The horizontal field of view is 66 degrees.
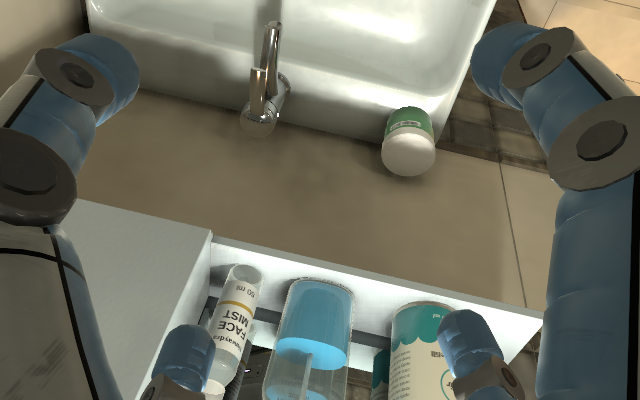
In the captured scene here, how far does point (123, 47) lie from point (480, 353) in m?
0.116

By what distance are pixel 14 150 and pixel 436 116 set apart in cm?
66.4

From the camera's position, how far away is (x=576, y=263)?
5.4 centimetres

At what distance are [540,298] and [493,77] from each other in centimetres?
54.1

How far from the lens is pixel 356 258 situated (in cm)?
56.6

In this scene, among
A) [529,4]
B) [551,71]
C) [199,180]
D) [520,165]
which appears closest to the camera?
[551,71]

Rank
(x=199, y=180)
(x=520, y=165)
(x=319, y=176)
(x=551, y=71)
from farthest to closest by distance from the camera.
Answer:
1. (x=520, y=165)
2. (x=319, y=176)
3. (x=199, y=180)
4. (x=551, y=71)

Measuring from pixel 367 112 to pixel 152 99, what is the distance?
31.2 cm

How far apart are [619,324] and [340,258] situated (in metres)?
0.518

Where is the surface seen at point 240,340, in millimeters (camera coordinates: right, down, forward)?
(-62, 110, 388)

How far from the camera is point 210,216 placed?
574 mm

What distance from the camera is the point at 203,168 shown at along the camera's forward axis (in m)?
0.631

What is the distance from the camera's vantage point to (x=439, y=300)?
43.0 centimetres

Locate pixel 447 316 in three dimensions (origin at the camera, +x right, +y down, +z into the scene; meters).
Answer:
(0.038, 0.035, 0.147)

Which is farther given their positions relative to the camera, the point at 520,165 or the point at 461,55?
the point at 520,165

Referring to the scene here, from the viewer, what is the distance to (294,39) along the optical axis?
697 mm

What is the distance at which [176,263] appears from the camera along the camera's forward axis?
1.237 ft

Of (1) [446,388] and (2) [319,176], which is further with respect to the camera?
(2) [319,176]

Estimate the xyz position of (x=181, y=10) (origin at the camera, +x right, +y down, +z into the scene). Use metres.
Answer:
(-0.196, -0.268, 0.698)

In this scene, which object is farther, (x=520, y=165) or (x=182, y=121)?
(x=520, y=165)

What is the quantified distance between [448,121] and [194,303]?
1.816 feet

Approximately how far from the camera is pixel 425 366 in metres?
0.386

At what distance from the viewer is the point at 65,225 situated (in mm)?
385
